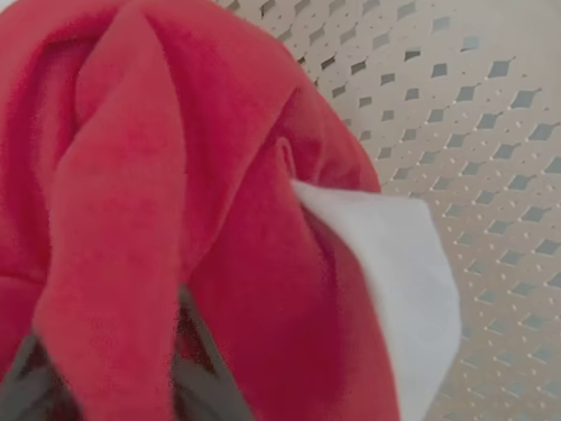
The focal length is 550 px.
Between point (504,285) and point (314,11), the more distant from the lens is point (504,285).
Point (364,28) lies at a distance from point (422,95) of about 0.029 meters.
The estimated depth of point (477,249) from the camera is 0.203 meters.
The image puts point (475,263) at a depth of 0.207 meters.
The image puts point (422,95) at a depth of 0.190 meters.
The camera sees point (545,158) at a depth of 0.179 meters.
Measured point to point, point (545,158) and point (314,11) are 0.077 meters apart.
